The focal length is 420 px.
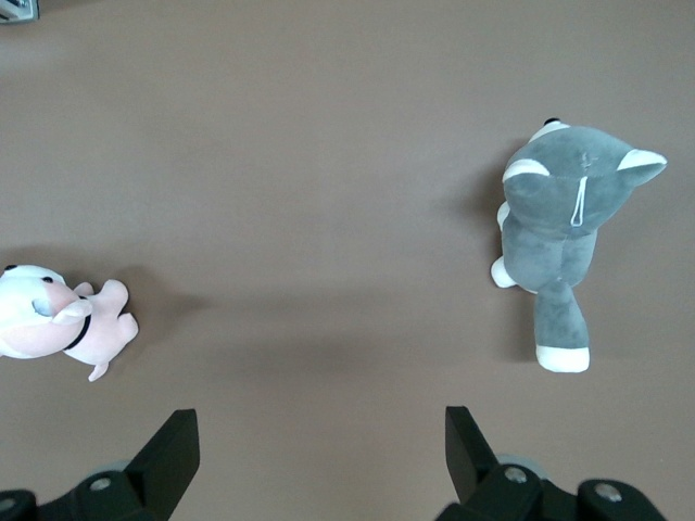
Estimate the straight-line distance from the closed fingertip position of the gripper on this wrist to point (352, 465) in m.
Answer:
0.50

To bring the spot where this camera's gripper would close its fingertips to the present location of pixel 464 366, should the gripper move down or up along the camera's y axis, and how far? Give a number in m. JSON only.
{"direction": "down", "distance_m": 0.082}

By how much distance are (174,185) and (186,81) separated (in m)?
0.15

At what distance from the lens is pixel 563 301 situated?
17.86 inches

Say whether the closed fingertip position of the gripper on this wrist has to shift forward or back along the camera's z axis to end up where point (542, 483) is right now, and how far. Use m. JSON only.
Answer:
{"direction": "back", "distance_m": 0.062}

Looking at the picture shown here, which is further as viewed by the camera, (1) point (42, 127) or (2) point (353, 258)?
(1) point (42, 127)

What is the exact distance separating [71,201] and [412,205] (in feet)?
1.68

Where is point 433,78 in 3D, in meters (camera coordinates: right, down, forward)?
(0.109, -0.239, 0.544)

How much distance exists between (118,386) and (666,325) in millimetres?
778

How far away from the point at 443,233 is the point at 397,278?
0.279 feet

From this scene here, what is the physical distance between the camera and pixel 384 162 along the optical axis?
0.56 metres

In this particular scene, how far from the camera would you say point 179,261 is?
2.017 feet

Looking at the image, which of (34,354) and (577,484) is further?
(577,484)

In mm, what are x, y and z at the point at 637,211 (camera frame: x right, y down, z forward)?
(362, -64, 523)

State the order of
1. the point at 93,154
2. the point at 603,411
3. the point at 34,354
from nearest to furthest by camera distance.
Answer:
the point at 34,354 → the point at 603,411 → the point at 93,154

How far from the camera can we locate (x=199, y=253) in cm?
61.0

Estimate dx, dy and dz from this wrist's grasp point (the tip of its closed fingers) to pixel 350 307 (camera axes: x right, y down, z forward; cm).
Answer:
(1.1, 0.3, 42.1)

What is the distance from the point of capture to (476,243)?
21.82 inches

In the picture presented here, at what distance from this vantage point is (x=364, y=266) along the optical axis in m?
0.58

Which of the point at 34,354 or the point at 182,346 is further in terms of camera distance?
the point at 182,346

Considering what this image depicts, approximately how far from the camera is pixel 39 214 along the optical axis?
0.64 meters

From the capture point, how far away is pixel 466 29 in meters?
0.53

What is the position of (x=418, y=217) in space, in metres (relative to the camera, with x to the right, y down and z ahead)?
(0.091, -0.060, 0.562)

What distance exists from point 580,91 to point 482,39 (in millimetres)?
139

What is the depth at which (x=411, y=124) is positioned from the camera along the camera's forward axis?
55.3 centimetres

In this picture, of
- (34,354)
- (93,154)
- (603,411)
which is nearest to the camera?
(34,354)

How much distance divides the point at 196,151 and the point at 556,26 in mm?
503
